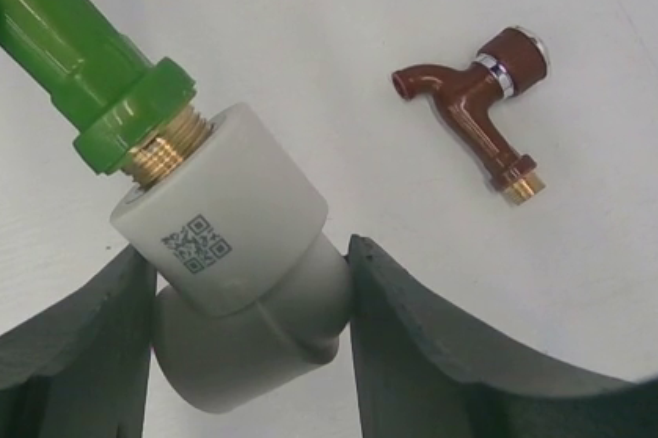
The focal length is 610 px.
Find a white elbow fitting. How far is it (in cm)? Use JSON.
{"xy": [252, 314], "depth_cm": 12.2}
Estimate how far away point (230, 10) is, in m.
0.400
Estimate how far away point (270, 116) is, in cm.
38.0
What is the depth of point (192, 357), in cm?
12.8
